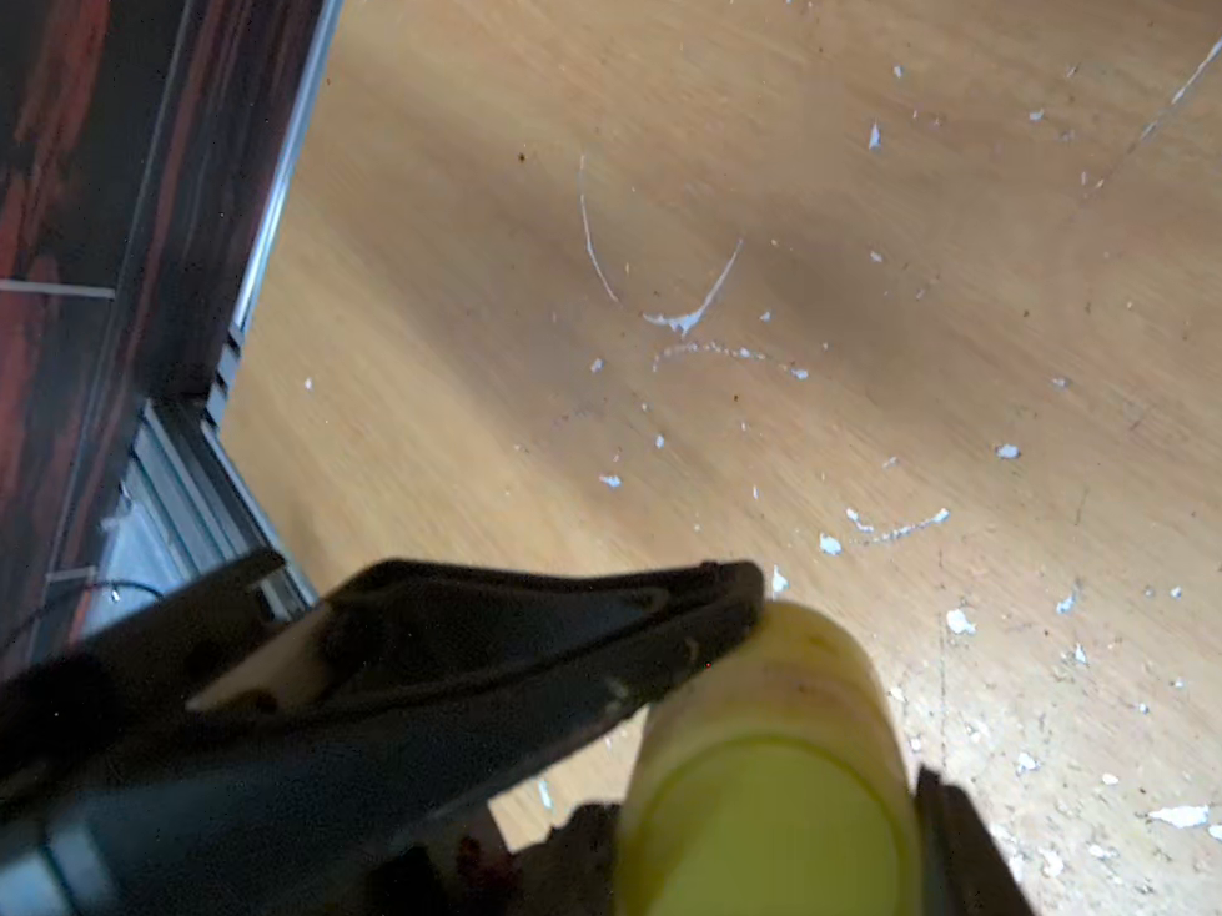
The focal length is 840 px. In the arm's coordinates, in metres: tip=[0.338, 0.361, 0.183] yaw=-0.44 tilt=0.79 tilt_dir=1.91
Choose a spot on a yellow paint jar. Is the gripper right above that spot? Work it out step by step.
Yellow paint jar: pixel (769, 862)
Going straight down, the gripper lands at: (743, 842)
Offset right in the image ≈ 0.010 m
Offset up in the image ≈ 0.005 m, after correcting for the viewing angle (in raw pixels, the point is below the landing spot)
Image right, in the arm's axes = (cos(yaw), sin(yaw)) = (cos(-0.44), sin(-0.44)) = (0.905, -0.426)
Image up, in the arm's axes = (-sin(yaw), cos(yaw)) = (0.426, 0.905)
Move = offset right × image right + offset up × image up = 0.010 × (0.905, -0.426) + 0.005 × (0.426, 0.905) = (0.011, 0.000) m
Target = tip + move = (0.338, 0.361) + (0.011, 0.000) = (0.349, 0.361) m
Length of the move = √(0.011² + 0.000²) = 0.011 m
Lined up (within 0.02 m)? 0.011 < 0.02, so yes
